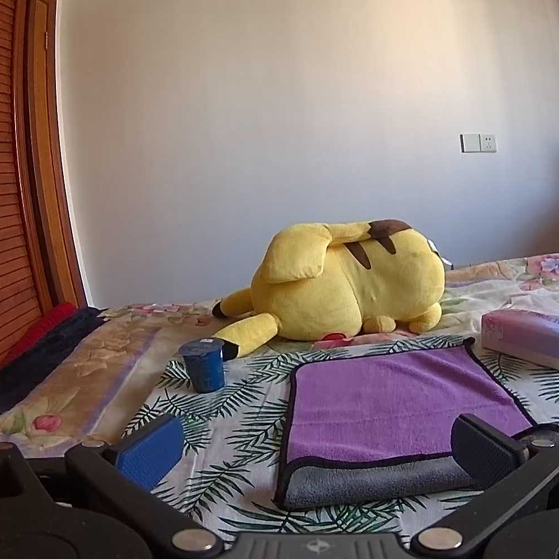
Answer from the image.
1. Is the width of the blue cup at (202, 356) larger than 10 cm?
nope
2. Given that the yellow plush toy at (323, 280) won't move, must the blue cup at (202, 356) go left or right to reach it?
right
3. The purple towel at (370, 422) is the destination. Which way should the blue cup at (202, 356) be pushed: left or right?
right
